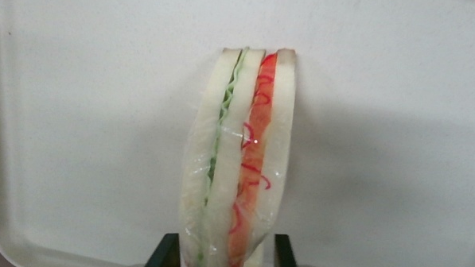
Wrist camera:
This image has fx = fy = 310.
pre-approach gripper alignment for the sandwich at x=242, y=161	right 8 millimeters and up 49 millimeters
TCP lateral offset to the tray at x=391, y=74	right 100 millimeters
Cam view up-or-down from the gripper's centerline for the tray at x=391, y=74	up
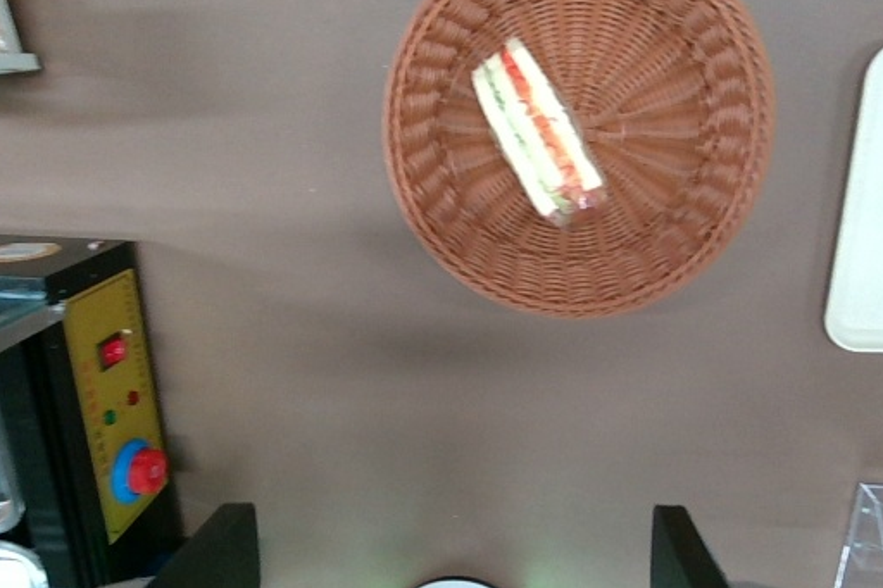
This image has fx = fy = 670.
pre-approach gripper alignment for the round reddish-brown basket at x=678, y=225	right 154 millimeters and up 49 millimeters
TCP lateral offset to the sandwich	right 33 millimeters
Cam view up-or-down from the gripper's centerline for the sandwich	up
